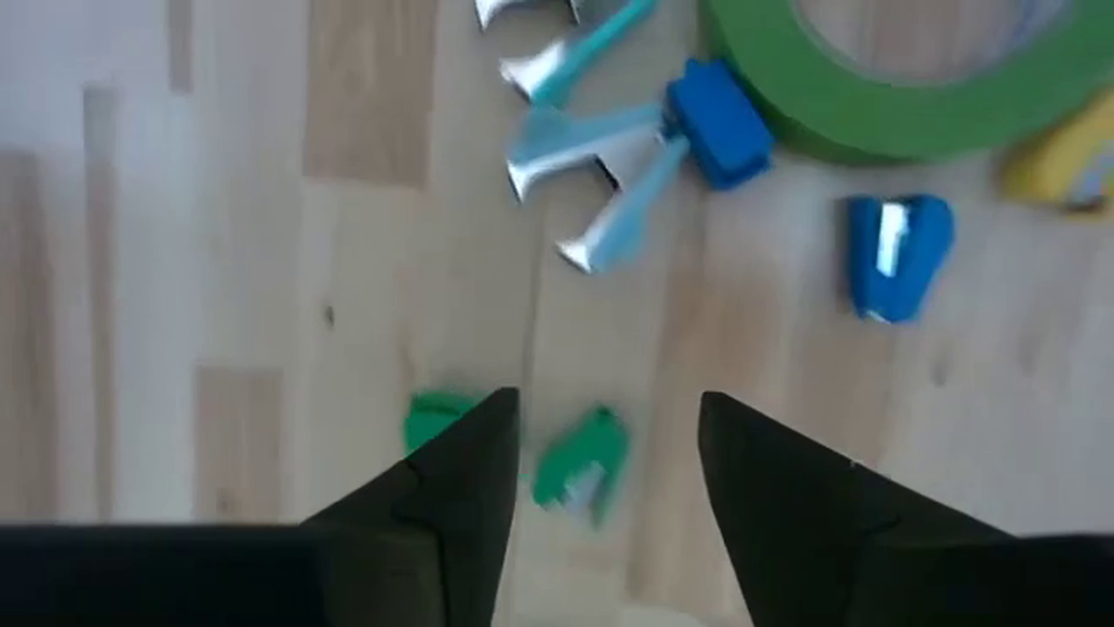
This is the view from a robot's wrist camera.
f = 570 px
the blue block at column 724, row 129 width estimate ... 19 mm
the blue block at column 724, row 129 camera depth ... 163 mm
